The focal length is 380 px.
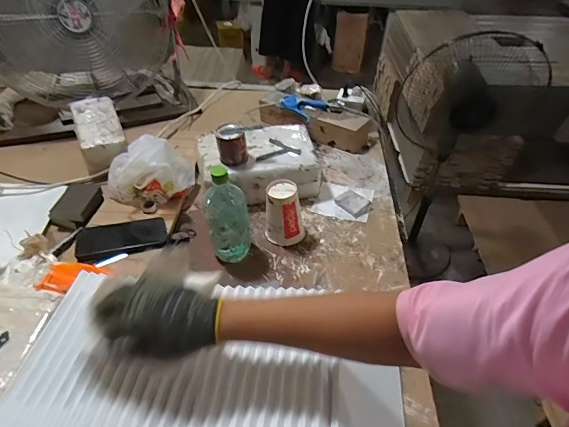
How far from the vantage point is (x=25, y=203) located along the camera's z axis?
894mm

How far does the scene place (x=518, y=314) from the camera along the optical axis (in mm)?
272

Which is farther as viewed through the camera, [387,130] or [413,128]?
[387,130]

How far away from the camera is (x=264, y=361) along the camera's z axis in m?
0.517

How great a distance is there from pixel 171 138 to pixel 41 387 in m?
0.714

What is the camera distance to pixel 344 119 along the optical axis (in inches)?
40.58

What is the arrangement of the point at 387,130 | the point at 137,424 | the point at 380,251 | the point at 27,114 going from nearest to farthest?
the point at 137,424 < the point at 380,251 < the point at 27,114 < the point at 387,130

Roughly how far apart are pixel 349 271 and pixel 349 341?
12.69 inches

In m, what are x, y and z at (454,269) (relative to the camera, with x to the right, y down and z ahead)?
(0.714, 0.234, 1.607)

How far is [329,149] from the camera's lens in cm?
106.1

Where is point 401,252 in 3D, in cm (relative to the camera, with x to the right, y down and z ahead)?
(23.6, 7.8, 77.3)

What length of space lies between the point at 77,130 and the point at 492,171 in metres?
1.807

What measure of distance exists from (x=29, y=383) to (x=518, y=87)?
1.972 meters

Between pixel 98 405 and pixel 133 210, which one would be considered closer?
pixel 98 405

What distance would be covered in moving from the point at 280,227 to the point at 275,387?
1.114ft

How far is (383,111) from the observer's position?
2.444 m

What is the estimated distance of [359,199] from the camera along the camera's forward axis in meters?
0.874

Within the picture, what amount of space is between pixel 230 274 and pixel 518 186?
1.769 metres

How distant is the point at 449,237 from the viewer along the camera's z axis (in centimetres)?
184.4

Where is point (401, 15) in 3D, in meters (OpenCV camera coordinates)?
(0.692, -1.176, 2.274)

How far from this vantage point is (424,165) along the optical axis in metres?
1.905

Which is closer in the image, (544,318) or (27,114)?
(544,318)

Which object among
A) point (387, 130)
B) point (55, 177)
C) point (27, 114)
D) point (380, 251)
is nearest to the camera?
point (380, 251)
